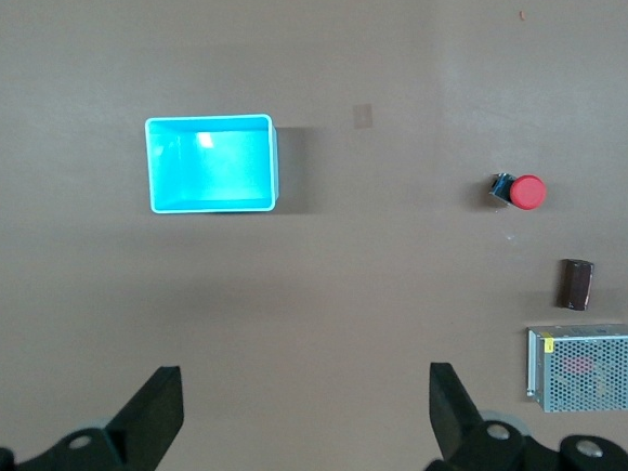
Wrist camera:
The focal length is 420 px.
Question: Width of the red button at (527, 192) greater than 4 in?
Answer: No.

